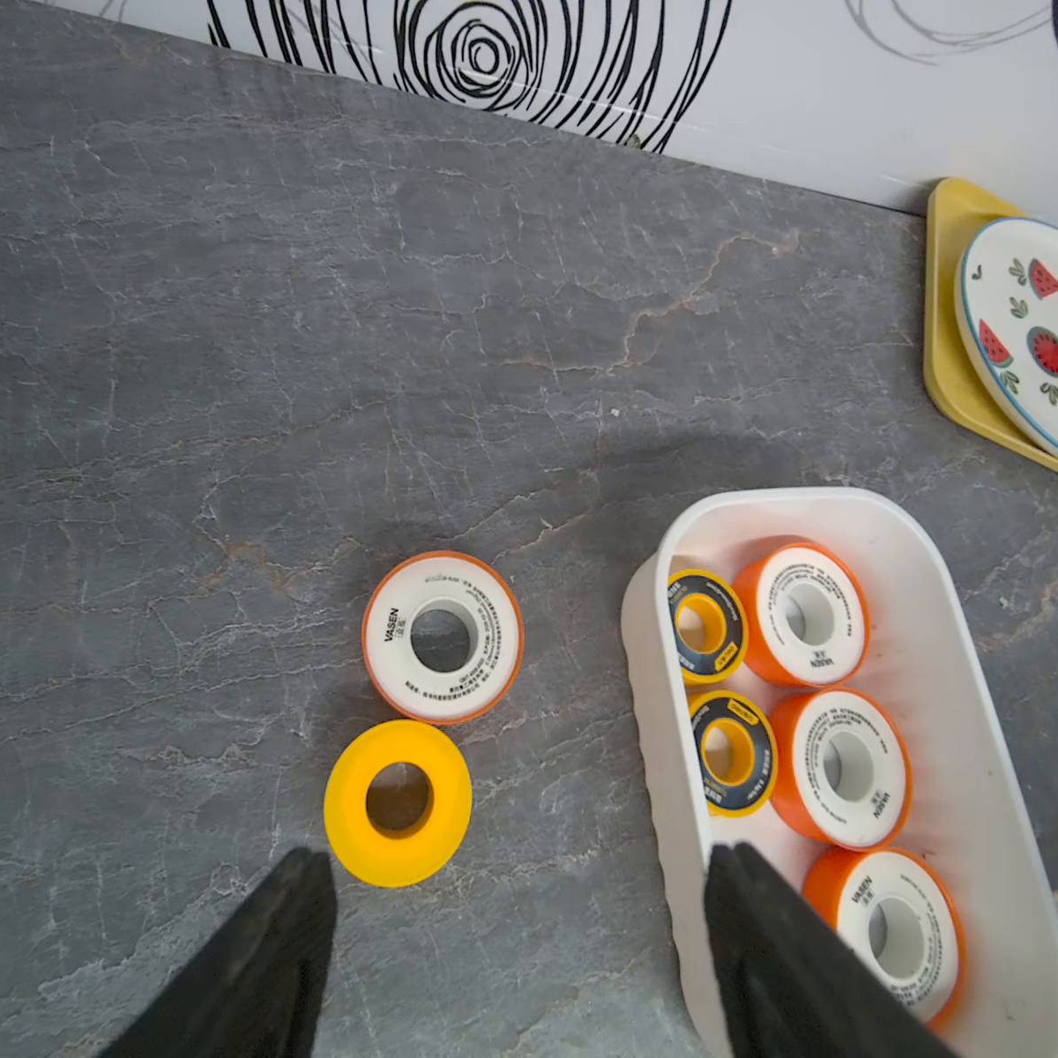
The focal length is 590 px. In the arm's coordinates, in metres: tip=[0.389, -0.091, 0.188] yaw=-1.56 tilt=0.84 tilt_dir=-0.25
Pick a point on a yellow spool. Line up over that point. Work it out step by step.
Yellow spool: at (391, 857)
Going straight down, the gripper lands at: (404, 798)
Gap right in the image: about -0.006 m
Gap up in the image: about -0.018 m
Image right, in the arm's axes = (cos(yaw), sin(yaw)) = (cos(-1.56), sin(-1.56)) = (0.011, -1.000)
Image up, in the arm's axes = (-sin(yaw), cos(yaw)) = (1.000, 0.011)
Move = gap right * image right + gap up * image up = -0.006 * (0.011, -1.000) + (-0.018) * (1.000, 0.011) = (-0.018, 0.006) m
New position = tip + move = (0.389, -0.091) + (-0.018, 0.006) = (0.371, -0.085) m
Length of the move = sqrt((-0.018)^2 + 0.006^2) = 0.019 m
Lined up already (within 0.02 m)? 0.019 < 0.02, so yes
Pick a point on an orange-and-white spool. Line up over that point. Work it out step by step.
Orange-and-white spool: at (797, 589)
Going straight down, the gripper lands at: (404, 798)
Gap right in the image: about 0.199 m
Gap up in the image: about 0.094 m
Image right, in the arm's axes = (cos(yaw), sin(yaw)) = (cos(-1.56), sin(-1.56)) = (0.011, -1.000)
Image up, in the arm's axes = (-sin(yaw), cos(yaw)) = (1.000, 0.011)
Move = gap right * image right + gap up * image up = 0.199 * (0.011, -1.000) + 0.094 * (1.000, 0.011) = (0.096, -0.198) m
New position = tip + move = (0.389, -0.091) + (0.096, -0.198) = (0.485, -0.289) m
Length of the move = sqrt(0.096^2 + (-0.198)^2) = 0.220 m
Lined up already (within 0.02 m)? 0.220 >= 0.02, so no
